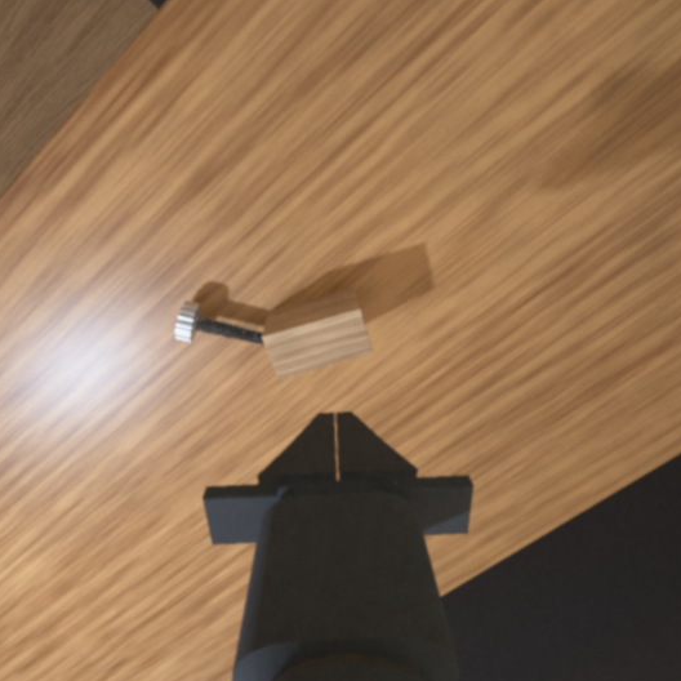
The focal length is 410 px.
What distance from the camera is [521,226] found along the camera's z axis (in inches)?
11.65

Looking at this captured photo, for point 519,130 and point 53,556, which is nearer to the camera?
point 519,130

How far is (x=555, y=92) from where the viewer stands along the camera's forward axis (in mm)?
263

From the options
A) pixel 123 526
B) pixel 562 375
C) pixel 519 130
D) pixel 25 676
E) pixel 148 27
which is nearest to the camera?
pixel 148 27

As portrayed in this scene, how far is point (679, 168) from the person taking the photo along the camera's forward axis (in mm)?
288

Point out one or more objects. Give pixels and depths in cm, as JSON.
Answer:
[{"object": "block", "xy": [316, 333], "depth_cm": 26.1}, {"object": "bolt", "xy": [195, 323], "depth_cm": 28.6}]

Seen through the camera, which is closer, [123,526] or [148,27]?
[148,27]

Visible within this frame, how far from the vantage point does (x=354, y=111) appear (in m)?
0.259

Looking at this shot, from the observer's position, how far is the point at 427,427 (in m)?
0.360

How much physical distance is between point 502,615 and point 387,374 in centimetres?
45.4

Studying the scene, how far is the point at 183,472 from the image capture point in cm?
36.0

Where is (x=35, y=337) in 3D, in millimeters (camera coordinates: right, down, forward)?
(-229, -2, 301)

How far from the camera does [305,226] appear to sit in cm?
28.4

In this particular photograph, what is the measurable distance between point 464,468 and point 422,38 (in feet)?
1.113

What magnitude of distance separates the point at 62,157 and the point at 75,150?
0.033 ft

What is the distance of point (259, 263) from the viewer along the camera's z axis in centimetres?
29.2

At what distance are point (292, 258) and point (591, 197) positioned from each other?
0.218 m

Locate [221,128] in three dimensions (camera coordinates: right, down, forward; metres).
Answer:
(-0.076, -0.135, 0.257)
